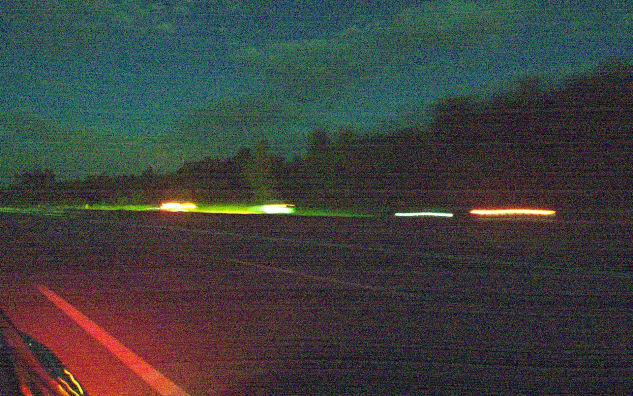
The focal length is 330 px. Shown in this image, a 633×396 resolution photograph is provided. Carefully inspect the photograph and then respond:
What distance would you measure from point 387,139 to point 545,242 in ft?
99.0

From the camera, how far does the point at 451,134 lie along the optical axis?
99.5ft

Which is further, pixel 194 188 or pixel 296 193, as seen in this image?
pixel 194 188

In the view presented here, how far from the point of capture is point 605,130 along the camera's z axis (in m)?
23.8

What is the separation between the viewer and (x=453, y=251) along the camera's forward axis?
30.0 ft

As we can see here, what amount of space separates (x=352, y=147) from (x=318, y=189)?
6.79 metres

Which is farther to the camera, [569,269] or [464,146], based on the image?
[464,146]

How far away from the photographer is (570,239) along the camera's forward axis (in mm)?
7625

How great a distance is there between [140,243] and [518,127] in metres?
28.7

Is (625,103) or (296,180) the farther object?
(296,180)

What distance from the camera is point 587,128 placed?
22.9 metres

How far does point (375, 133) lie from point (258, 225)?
1002 inches

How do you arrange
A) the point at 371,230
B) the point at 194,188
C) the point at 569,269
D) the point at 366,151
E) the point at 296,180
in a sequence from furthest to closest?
the point at 194,188, the point at 296,180, the point at 366,151, the point at 371,230, the point at 569,269

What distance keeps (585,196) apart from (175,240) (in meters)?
29.0

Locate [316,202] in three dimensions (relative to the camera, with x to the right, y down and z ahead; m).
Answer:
(0.61, 0.71, 41.70)

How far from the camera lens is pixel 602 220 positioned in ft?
25.6

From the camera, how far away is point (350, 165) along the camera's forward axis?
37373mm

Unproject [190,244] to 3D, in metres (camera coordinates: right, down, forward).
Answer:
(-4.21, 1.62, 11.47)

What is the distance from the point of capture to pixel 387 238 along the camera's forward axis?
10.7 m

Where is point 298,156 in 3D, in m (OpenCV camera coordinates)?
(-2.81, -8.50, 71.31)

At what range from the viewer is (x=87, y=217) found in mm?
31186

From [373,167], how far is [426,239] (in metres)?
28.7

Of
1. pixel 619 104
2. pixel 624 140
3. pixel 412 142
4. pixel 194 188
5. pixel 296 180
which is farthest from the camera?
pixel 194 188
